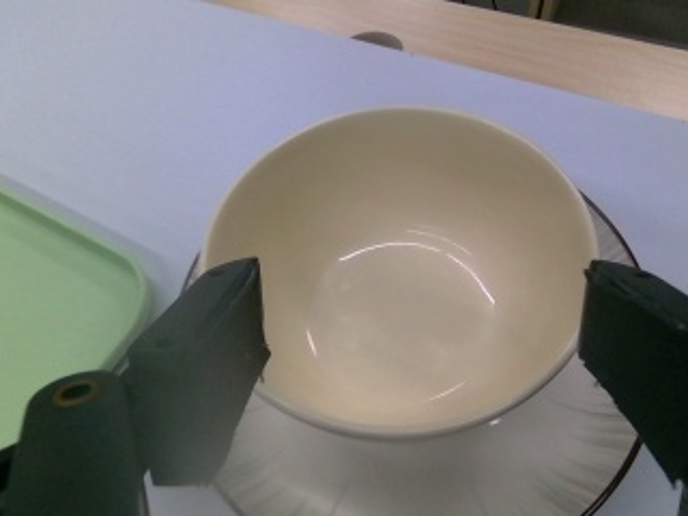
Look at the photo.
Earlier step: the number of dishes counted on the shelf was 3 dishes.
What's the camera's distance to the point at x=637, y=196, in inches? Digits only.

9.0

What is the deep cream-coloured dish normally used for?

Holding food such as soup or cereal

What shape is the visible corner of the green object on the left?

The corner is rounded.

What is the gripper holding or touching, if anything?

Its jaws are on either side of the cream bowl, but it isn't clear whether they are touching it.

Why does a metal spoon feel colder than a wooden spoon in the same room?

Metal conducts heat away from your hand faster than wood does.

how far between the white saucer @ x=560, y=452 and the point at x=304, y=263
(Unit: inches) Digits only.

4.7

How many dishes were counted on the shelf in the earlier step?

3 dishes

